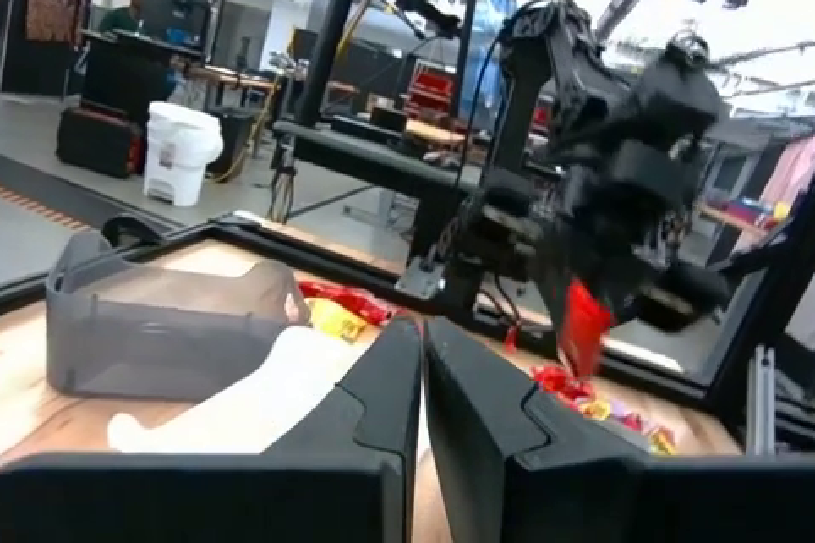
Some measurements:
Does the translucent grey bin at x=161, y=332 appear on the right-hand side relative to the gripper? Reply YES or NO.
NO
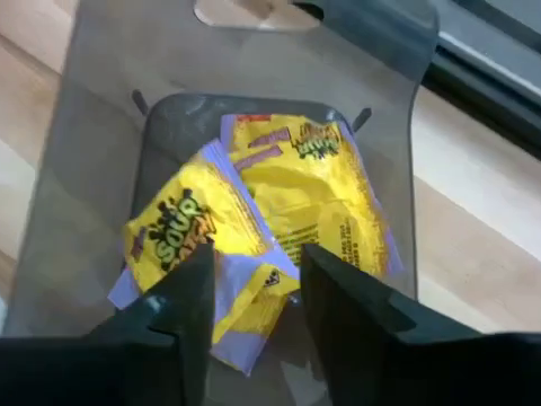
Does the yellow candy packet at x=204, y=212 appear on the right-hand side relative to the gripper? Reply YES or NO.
NO
